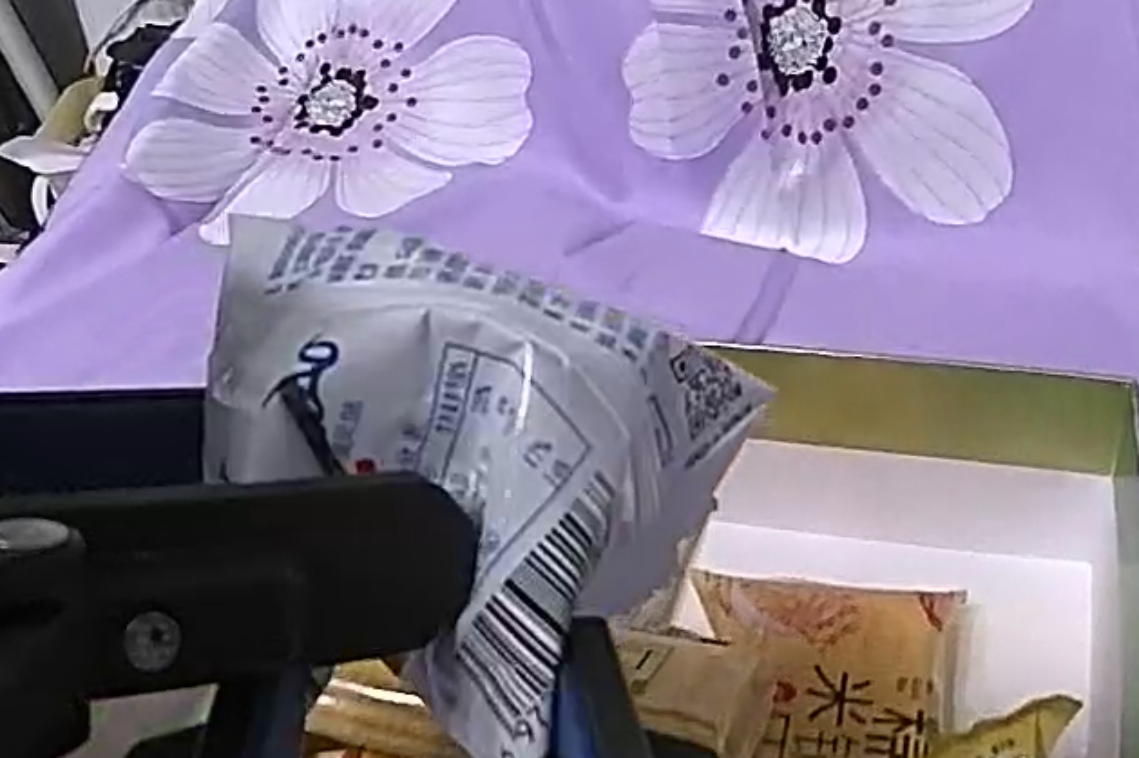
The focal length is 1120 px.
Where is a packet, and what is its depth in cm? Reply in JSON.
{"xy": [583, 431], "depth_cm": 11.5}
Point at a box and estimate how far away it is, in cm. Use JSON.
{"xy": [1005, 487], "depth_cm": 29.6}
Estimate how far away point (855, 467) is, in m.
0.318
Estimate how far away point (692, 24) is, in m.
0.505
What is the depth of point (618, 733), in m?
0.095
